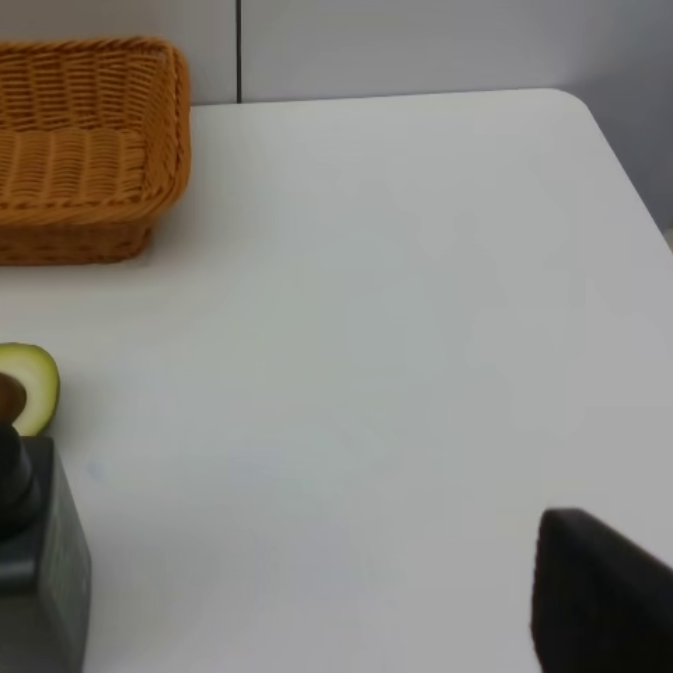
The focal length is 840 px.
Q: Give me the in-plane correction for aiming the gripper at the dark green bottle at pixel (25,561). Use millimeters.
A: left 75 mm / down 112 mm
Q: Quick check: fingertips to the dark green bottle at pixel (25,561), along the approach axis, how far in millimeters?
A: 150 mm
